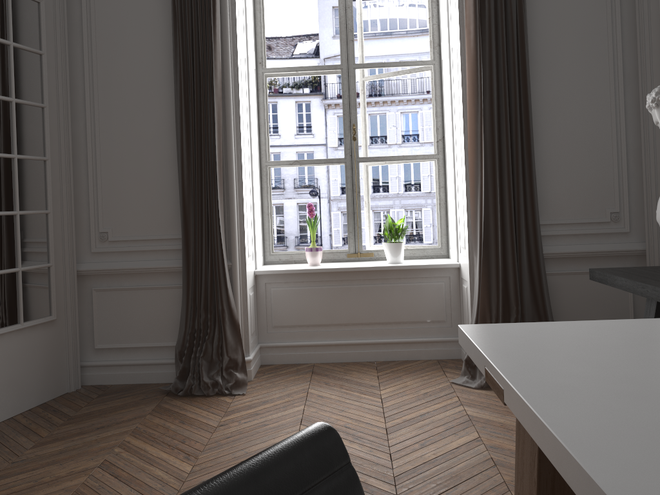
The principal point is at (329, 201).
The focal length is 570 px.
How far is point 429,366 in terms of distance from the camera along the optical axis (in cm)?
394

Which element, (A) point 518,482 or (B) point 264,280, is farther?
(B) point 264,280

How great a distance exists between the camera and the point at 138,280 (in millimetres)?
3844

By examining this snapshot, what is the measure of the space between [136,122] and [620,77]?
3220 mm

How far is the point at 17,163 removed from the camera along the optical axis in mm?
3355

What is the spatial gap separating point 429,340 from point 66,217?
2622 mm

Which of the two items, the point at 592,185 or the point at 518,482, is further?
the point at 592,185

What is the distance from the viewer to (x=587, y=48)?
374 centimetres

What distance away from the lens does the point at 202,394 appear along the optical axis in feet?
11.5

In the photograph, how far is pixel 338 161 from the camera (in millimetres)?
4454

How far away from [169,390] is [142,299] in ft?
2.05

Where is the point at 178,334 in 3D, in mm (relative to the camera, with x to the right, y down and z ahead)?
(-995, 879, 3751)

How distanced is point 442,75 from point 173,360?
2863 mm

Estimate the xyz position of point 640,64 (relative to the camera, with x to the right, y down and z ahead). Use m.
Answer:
(1.97, -0.87, 3.61)

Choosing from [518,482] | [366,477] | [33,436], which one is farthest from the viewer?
[33,436]

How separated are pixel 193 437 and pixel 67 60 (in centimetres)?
252

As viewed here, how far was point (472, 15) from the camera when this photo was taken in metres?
3.67

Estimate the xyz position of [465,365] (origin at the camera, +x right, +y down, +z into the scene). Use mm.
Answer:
(853, 1035, 3583)

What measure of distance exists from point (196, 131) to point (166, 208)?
560mm

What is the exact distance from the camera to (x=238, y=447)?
8.97ft

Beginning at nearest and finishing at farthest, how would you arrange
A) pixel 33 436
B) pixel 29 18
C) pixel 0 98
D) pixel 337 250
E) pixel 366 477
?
pixel 366 477 < pixel 33 436 < pixel 0 98 < pixel 29 18 < pixel 337 250

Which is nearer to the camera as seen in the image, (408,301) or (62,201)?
(62,201)

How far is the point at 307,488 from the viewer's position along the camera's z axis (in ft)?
1.72
